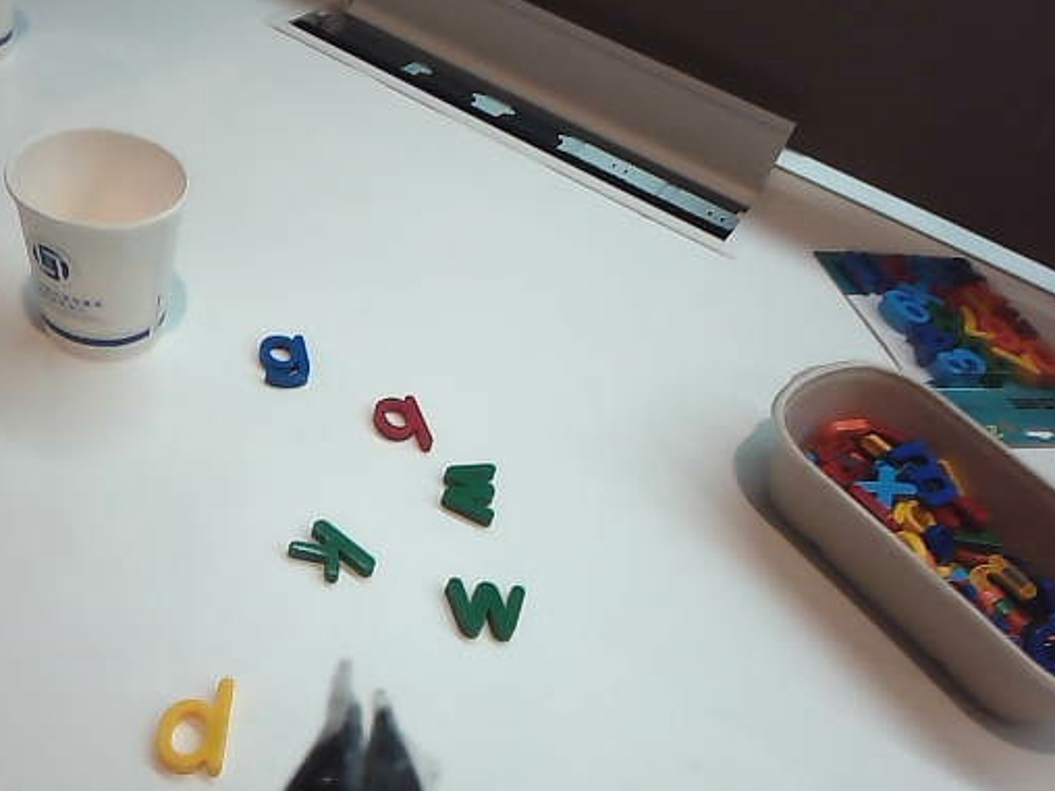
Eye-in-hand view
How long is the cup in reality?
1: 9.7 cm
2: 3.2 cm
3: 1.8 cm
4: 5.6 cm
1
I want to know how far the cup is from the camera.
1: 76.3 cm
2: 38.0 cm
2
